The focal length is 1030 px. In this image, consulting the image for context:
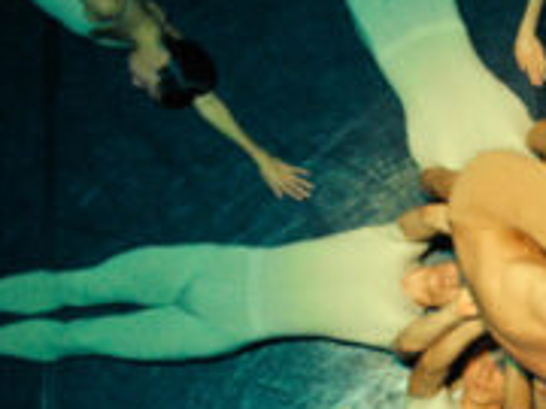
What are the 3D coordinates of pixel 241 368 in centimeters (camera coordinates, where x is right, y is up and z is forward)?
(-10, -52, 338)

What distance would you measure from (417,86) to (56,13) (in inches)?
44.0

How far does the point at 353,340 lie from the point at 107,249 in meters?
0.95

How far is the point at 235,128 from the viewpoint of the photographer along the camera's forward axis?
3.15m

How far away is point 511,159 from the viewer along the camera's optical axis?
1887 millimetres

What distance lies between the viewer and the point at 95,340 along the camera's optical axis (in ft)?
10.7

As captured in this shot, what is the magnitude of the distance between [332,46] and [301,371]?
105cm

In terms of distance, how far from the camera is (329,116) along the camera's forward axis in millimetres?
3403

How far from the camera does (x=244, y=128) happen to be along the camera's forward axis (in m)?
3.44

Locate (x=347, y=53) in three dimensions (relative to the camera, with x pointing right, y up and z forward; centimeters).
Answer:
(24, 49, 343)

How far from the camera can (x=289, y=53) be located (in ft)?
11.4

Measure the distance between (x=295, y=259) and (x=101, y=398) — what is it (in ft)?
2.85

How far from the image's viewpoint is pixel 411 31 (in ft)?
9.98

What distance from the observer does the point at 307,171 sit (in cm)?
337

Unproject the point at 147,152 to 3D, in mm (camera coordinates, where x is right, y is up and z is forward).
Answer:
(-392, 163, 3563)

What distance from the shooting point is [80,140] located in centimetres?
364

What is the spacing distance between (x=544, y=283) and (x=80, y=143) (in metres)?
2.24
